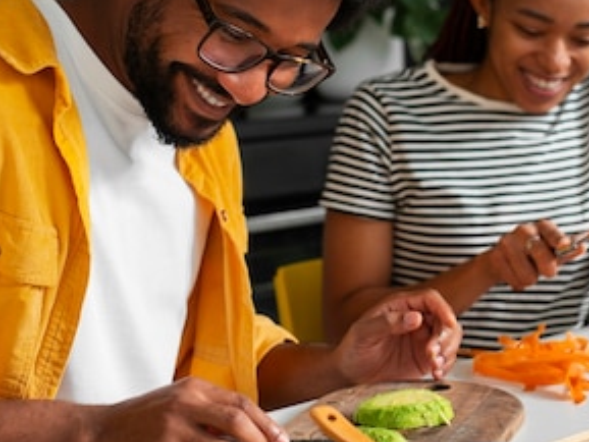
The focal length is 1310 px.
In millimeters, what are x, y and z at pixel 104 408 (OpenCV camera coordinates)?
(-200, 197, 1393)

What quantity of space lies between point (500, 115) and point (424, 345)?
787 millimetres

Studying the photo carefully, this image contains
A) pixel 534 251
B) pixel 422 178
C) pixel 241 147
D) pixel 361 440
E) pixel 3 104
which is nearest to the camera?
pixel 361 440

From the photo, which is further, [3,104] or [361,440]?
[3,104]

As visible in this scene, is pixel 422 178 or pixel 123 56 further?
pixel 422 178

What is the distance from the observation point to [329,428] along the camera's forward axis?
1.30 meters

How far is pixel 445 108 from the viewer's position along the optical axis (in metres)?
2.37

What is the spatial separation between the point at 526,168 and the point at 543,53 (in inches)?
10.0

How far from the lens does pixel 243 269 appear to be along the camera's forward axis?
1.79 metres

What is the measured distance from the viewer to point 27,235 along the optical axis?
1.51m

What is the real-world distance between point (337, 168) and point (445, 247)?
0.78 ft

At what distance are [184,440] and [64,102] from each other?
0.47 metres

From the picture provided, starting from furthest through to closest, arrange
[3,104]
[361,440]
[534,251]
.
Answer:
[534,251] → [3,104] → [361,440]

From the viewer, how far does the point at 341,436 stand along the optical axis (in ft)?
4.23

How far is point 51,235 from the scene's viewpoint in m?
1.53

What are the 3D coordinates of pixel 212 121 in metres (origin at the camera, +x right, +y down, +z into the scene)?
(-0.10, -0.12, 1.56)

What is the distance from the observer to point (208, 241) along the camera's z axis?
5.88 feet

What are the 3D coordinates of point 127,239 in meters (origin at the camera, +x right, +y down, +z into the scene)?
(-0.21, 0.02, 1.67)

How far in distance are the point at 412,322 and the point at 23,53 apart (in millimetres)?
579

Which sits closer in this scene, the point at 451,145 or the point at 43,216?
the point at 43,216

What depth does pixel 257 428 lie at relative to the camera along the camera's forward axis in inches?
51.1

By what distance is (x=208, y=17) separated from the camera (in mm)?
1455

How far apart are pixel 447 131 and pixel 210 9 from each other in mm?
973
